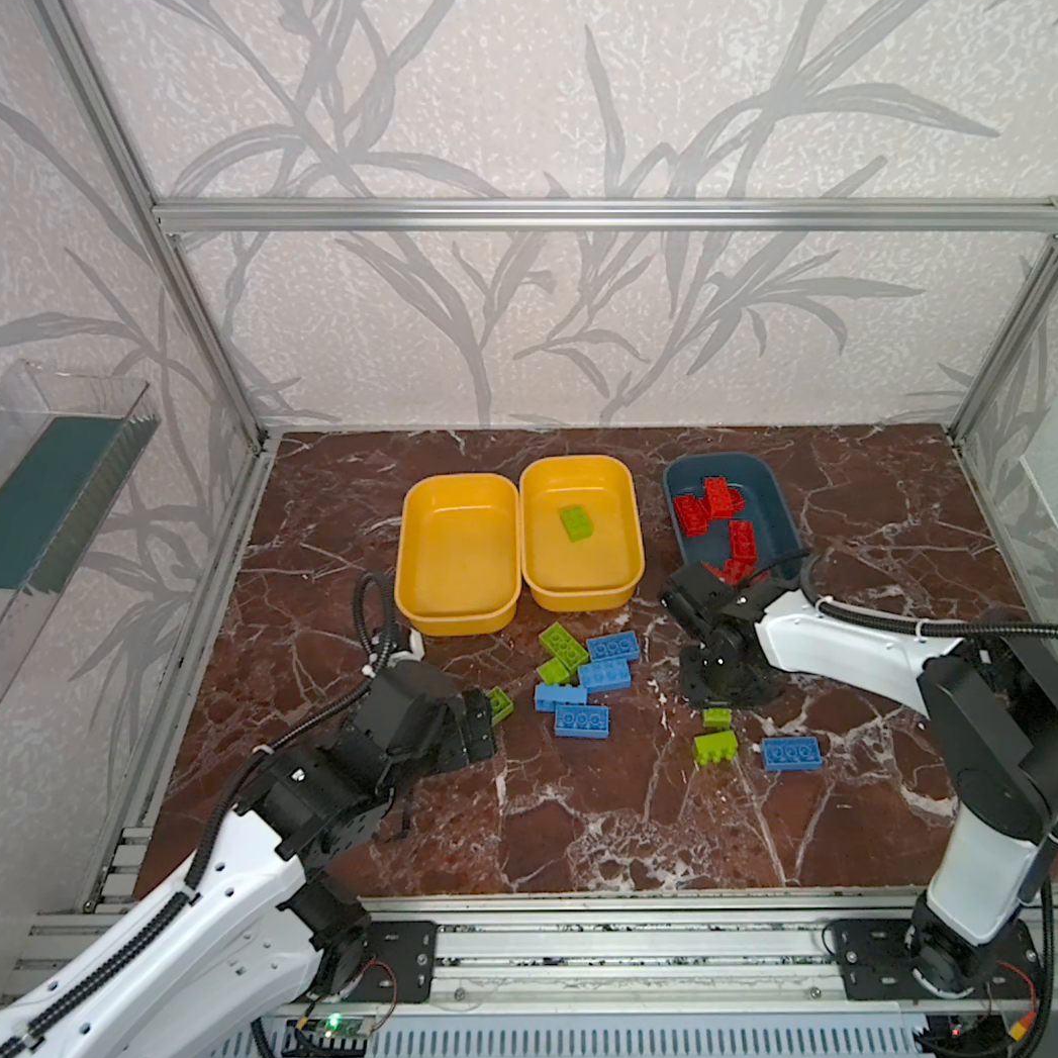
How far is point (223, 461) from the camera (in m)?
1.202
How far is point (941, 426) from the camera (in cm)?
124.5
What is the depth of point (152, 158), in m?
0.910
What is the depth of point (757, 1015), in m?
0.725
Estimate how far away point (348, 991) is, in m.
0.722
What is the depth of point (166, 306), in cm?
102.9
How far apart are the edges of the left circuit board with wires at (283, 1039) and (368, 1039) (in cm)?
8.0
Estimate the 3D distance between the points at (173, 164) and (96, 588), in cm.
52.8
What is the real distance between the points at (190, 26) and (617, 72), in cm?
47.0
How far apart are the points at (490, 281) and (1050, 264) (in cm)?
76.7
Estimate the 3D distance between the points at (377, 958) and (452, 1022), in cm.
9.5
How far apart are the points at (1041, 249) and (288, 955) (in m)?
1.198
